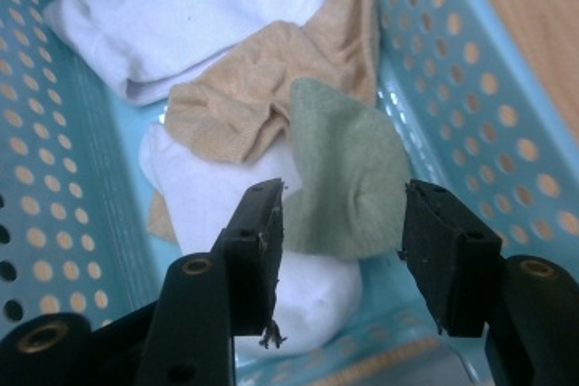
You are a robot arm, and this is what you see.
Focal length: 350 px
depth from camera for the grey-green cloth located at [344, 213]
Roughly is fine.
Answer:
The camera is 16 centimeters from the grey-green cloth located at [344, 213].
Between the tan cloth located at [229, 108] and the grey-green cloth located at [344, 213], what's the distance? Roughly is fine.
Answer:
About 9 centimeters.
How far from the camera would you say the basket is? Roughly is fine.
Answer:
16 centimeters or so.
